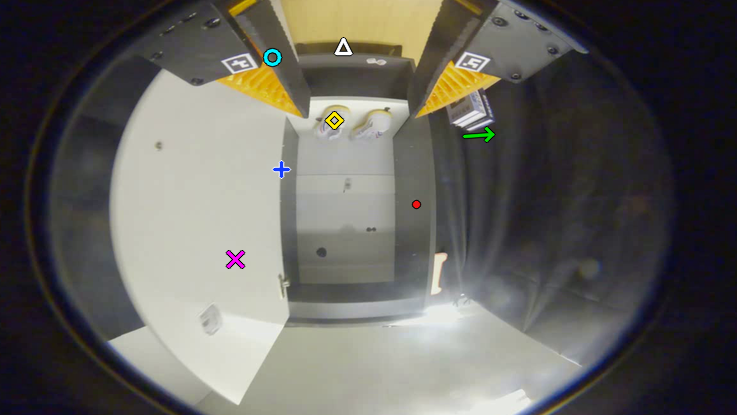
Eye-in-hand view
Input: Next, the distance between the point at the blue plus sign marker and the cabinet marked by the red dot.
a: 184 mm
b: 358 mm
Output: b
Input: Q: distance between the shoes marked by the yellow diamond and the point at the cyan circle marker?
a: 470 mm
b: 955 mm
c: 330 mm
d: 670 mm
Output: a
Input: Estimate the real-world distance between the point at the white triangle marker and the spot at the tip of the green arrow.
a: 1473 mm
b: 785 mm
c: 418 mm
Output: b
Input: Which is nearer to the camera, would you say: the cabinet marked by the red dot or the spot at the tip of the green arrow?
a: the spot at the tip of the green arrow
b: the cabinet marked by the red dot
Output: b
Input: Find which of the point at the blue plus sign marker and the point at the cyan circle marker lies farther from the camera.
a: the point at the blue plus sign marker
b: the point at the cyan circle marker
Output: a
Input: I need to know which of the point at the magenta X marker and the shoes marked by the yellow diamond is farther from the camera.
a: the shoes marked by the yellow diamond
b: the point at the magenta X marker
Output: a
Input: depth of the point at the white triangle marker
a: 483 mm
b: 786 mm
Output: a
